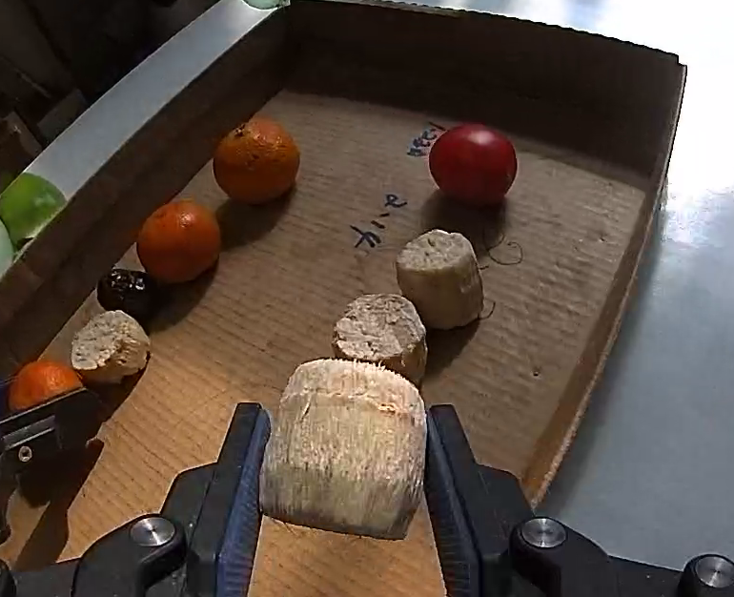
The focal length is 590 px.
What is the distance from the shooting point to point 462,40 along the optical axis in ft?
0.781

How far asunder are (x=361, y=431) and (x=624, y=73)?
181 mm

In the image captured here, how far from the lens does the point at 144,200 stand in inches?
9.89

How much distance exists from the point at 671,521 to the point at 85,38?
2.099 meters

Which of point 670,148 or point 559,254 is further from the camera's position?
point 559,254

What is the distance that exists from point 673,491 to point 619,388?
3.7 cm

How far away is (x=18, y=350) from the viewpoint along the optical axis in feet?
0.715

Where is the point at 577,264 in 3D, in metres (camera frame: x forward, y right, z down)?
(0.191, 0.072, -0.011)

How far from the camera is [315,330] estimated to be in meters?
0.199

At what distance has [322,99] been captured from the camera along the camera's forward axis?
276 mm

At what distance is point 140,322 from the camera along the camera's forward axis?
0.716ft

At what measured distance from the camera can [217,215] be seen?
24.3cm

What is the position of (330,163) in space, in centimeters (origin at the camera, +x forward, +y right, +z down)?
(24.7, -1.6, -5.8)

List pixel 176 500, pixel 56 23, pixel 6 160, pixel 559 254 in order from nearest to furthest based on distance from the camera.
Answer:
1. pixel 176 500
2. pixel 559 254
3. pixel 6 160
4. pixel 56 23

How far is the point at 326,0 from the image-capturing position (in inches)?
10.34

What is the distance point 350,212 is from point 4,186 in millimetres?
1077

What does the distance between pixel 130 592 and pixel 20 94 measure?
81.91 inches

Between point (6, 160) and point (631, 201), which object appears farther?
point (6, 160)

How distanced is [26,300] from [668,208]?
0.259 m

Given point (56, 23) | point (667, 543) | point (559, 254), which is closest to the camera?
point (667, 543)

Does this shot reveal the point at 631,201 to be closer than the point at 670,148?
No

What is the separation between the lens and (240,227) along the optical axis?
0.774ft

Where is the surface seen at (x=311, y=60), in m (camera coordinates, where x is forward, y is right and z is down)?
(0.293, -0.029, -0.126)
